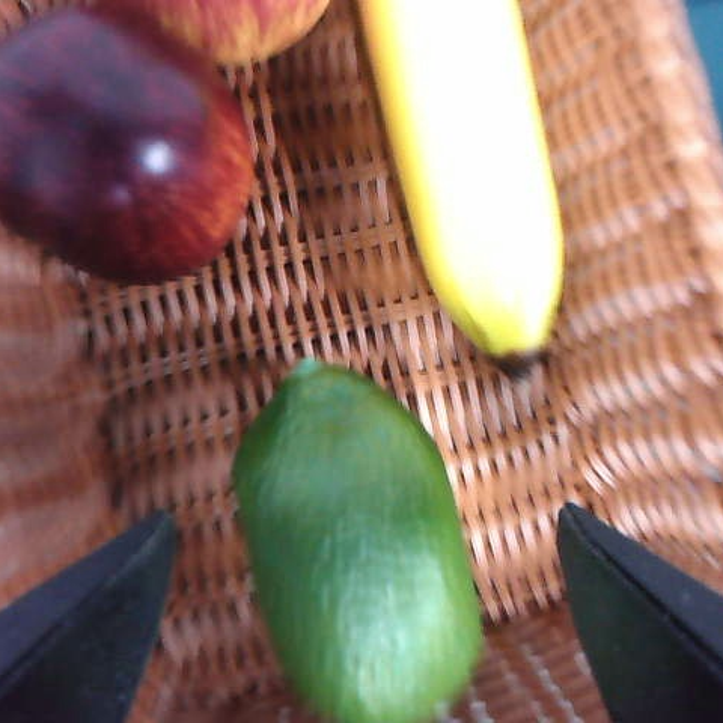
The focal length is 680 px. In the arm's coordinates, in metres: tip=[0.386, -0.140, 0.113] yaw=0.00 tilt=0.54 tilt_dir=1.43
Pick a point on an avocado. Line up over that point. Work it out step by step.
Avocado: pixel (356, 549)
Spot straight below the gripper: (364, 520)
Offset right in the image: about -0.002 m
Offset up in the image: about -0.006 m
Image right, in the arm's axes = (cos(yaw), sin(yaw)) = (cos(0.00), sin(0.00)) = (1.000, 0.000)
Image up, in the arm's axes = (-sin(yaw), cos(yaw)) = (0.000, 1.000)
Move = offset right * image right + offset up * image up = -0.002 * (1.000, 0.000) + (-0.006) * (0.000, 1.000) = (-0.002, -0.006) m
Target = tip + move = (0.386, -0.140) + (-0.002, -0.006) = (0.384, -0.146) m
Length of the move = sqrt((-0.002)^2 + (-0.006)^2) = 0.006 m
Lined up before moving (within 0.02 m)? 0.006 < 0.02, so yes
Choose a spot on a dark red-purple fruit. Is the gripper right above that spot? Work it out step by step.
Dark red-purple fruit: pixel (106, 143)
Spot straight below the gripper: (364, 520)
Offset right in the image: about -0.056 m
Offset up in the image: about 0.080 m
Image right, in the arm's axes = (cos(yaw), sin(yaw)) = (cos(0.00), sin(0.00)) = (1.000, 0.000)
Image up, in the arm's axes = (-sin(yaw), cos(yaw)) = (0.000, 1.000)
Move = offset right * image right + offset up * image up = -0.056 * (1.000, 0.000) + 0.080 * (0.000, 1.000) = (-0.056, 0.080) m
Target = tip + move = (0.386, -0.140) + (-0.056, 0.080) = (0.330, -0.060) m
Length of the move = sqrt((-0.056)^2 + 0.080^2) = 0.098 m
Lined up (within 0.02 m)? 0.098 >= 0.02, so no
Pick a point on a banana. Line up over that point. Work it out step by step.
Banana: pixel (467, 167)
Spot straight below the gripper: (364, 520)
Offset right in the image: about 0.028 m
Offset up in the image: about 0.088 m
Image right, in the arm's axes = (cos(yaw), sin(yaw)) = (cos(0.00), sin(0.00)) = (1.000, 0.000)
Image up, in the arm's axes = (-sin(yaw), cos(yaw)) = (0.000, 1.000)
Move = offset right * image right + offset up * image up = 0.028 * (1.000, 0.000) + 0.088 * (0.000, 1.000) = (0.028, 0.088) m
Target = tip + move = (0.386, -0.140) + (0.028, 0.088) = (0.414, -0.052) m
Length of the move = sqrt(0.028^2 + 0.088^2) = 0.092 m
Lined up before moving (within 0.02 m)? 0.092 >= 0.02, so no
